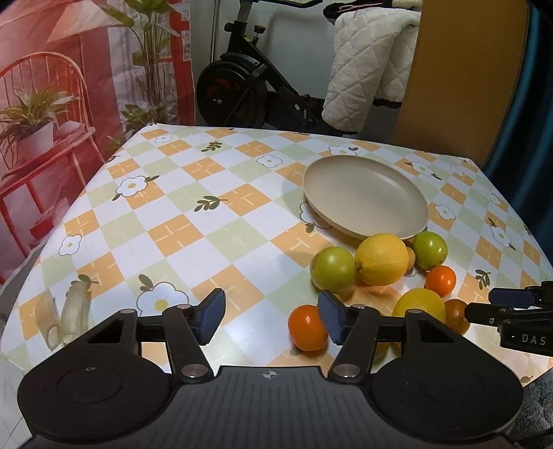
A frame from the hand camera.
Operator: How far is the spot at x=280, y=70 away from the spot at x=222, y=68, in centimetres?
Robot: 36.4 centimetres.
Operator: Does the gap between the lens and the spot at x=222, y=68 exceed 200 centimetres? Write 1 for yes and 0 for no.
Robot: 0
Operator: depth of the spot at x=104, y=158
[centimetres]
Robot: 79.8 centimetres.
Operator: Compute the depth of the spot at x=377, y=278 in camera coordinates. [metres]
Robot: 0.246 metres.
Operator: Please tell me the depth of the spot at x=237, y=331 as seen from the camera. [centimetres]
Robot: 23.2 centimetres.
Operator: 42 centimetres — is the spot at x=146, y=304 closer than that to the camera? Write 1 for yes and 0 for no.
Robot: 1
